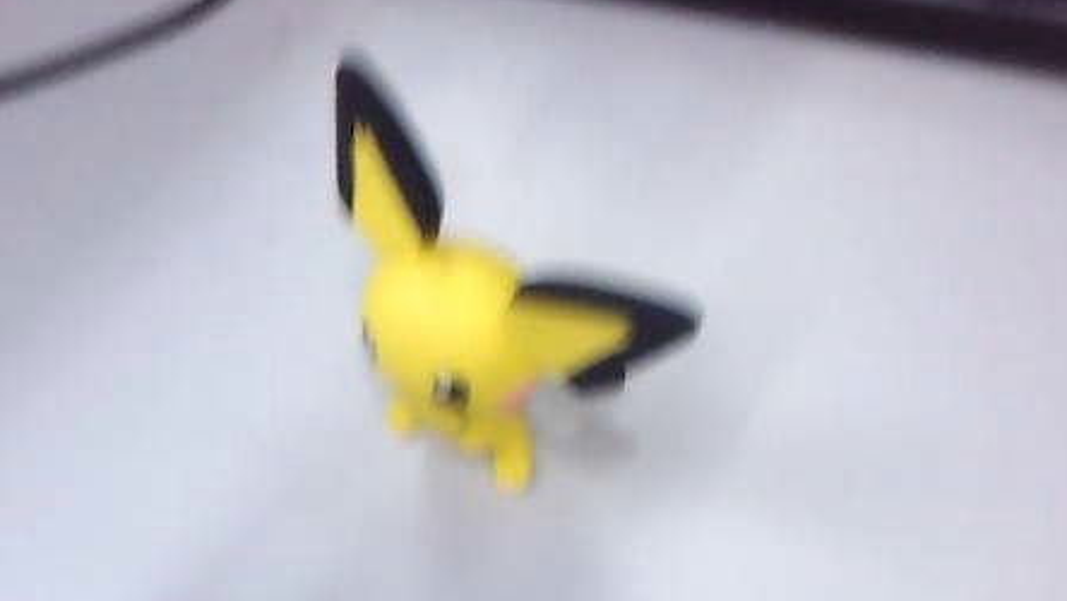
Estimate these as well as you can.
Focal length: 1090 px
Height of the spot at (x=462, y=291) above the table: 4.7 cm
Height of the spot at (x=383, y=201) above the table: 5.5 cm
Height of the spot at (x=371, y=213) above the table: 5.2 cm
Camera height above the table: 18.4 cm
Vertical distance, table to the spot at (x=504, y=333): 4.5 cm
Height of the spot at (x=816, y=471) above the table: 0.0 cm
